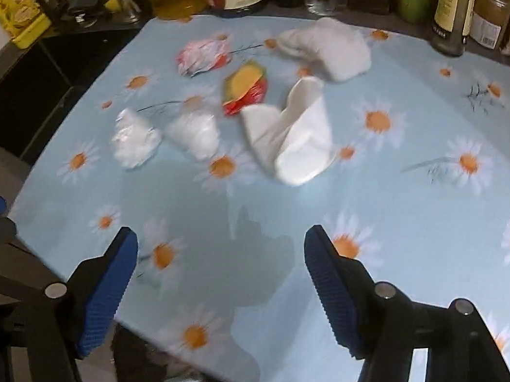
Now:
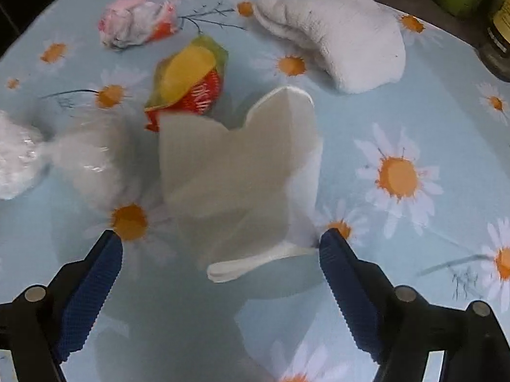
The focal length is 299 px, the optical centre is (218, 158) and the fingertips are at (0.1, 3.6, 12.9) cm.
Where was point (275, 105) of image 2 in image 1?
[301, 89]
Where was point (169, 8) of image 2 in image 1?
[225, 46]
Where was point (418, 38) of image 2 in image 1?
[384, 43]
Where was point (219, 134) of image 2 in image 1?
[272, 110]
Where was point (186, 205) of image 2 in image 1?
[262, 150]
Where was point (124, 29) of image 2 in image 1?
[197, 61]
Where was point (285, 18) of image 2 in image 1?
[297, 43]
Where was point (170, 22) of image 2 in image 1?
[226, 54]
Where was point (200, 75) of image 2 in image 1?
[254, 81]
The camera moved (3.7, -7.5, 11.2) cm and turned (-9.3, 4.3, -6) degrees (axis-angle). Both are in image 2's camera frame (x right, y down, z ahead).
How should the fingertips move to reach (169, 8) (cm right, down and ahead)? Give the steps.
Same point in image 1: (225, 46)
Lens distortion: too large to triangulate
Depth by eye ≈ 20.0 cm
Right of the camera ≈ -3.7 cm
Down from the camera ≈ -11.1 cm
Offset = (right, down, depth) − fingertips = (-3.7, -11.1, 20.0) − (0.1, 3.6, 12.9) = (-3.8, -14.7, 7.1) cm
Between the fingers? no
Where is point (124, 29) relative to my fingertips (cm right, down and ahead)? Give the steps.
Same point in image 1: (197, 61)
Lens distortion: too large to triangulate
Depth by eye ≈ 20.0 cm
Right of the camera ≈ -7.0 cm
Down from the camera ≈ -9.6 cm
Offset = (right, down, depth) − fingertips = (-7.0, -9.6, 20.0) − (0.1, 3.6, 12.9) = (-7.1, -13.2, 7.1) cm
Between the fingers? no
